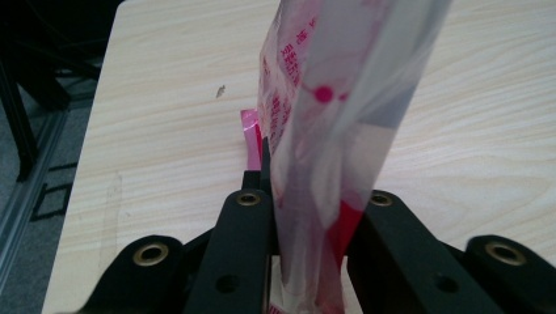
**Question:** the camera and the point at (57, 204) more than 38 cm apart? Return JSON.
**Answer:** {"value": true}

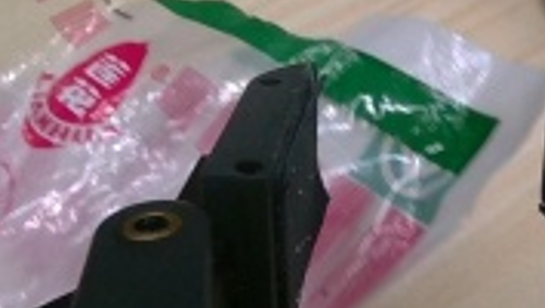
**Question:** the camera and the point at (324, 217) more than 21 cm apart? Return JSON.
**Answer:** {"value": false}

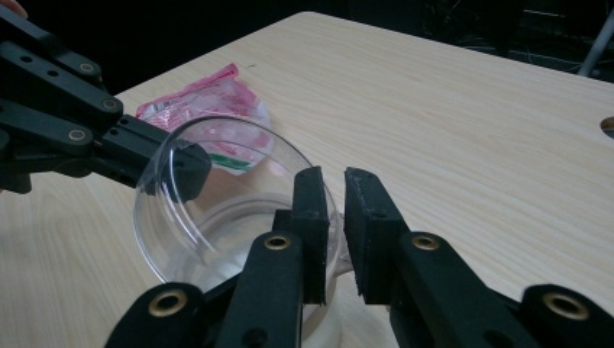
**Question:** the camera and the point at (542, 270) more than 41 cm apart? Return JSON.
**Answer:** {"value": false}

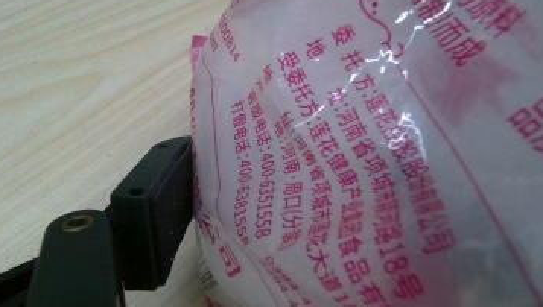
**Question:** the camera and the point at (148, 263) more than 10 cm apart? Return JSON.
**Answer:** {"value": false}

